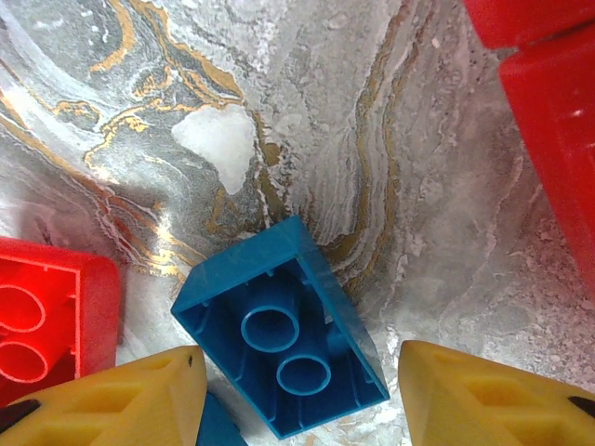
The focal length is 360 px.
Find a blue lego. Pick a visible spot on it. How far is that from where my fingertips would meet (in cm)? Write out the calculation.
Where the fingertips would meet: pixel (302, 360), depth ≈ 9.3 cm
Blue lego: pixel (265, 307), depth ≈ 7.9 cm
Forward = object depth − fingertip depth = 7.9 − 9.3 = -1.4 cm
Right of the fingertips ≈ -0.8 cm
Down from the fingertips ≈ -1.7 cm
Straight-line distance = √(forward² + right² + down²) = √((-1.4)² + (-0.8)² + (-1.7)²) = 2.3 cm
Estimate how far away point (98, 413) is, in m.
0.059
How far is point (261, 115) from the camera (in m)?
0.085
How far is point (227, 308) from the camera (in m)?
0.089
